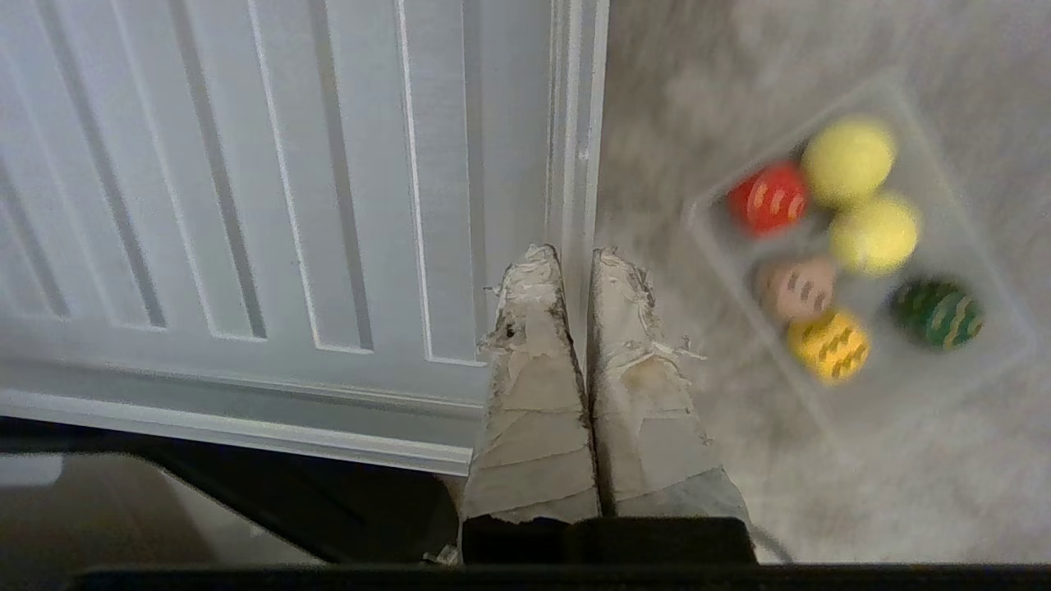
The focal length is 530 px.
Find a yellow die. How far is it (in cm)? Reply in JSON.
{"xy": [826, 339], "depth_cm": 44.8}
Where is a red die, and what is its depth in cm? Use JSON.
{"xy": [768, 199], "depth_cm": 41.6}
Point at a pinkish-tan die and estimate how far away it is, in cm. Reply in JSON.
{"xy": [793, 281], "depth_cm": 43.6}
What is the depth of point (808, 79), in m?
0.443
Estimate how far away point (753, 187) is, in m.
0.413
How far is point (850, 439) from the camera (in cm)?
51.7
